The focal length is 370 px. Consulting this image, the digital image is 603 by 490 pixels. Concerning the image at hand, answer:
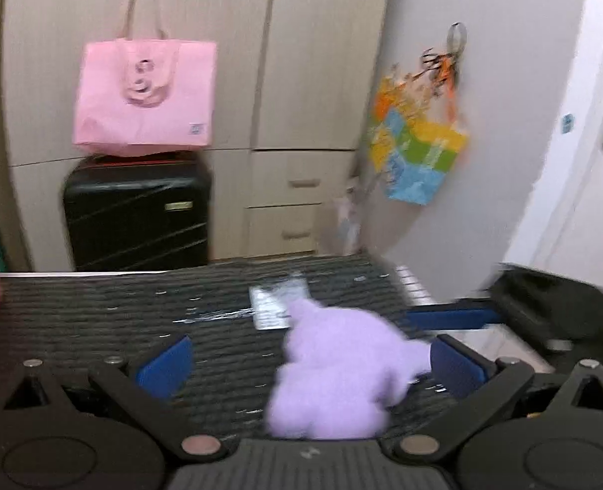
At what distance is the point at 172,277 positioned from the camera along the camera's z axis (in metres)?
0.280

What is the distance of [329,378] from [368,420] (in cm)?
3.0

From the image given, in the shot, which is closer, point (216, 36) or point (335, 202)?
point (216, 36)

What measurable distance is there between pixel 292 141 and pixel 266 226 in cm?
29.0

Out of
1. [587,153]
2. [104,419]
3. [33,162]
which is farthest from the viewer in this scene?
[33,162]

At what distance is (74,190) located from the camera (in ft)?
2.255

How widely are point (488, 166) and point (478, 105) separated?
13.2cm

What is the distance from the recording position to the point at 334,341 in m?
0.203

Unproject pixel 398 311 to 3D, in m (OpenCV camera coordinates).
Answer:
(0.078, 0.053, 0.287)

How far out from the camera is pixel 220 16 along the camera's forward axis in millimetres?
785

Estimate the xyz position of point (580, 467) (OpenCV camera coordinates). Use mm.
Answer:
(48, 38, 42)

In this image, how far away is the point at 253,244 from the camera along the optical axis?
47.67 inches

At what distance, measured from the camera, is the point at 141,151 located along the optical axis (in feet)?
2.502

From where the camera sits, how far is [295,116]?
1020 millimetres

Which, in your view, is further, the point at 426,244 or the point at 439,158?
the point at 426,244

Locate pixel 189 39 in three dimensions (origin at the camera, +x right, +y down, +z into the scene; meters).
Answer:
(-0.278, -0.507, 0.790)

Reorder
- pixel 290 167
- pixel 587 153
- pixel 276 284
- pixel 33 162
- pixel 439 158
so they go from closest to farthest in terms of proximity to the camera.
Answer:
pixel 276 284
pixel 587 153
pixel 439 158
pixel 33 162
pixel 290 167

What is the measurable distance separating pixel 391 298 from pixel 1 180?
1082mm

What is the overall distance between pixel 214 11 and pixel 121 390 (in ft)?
3.089

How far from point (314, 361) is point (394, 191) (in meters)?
0.648

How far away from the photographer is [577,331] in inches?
5.85

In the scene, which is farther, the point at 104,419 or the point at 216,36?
the point at 216,36

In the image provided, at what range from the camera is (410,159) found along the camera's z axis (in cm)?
73.3
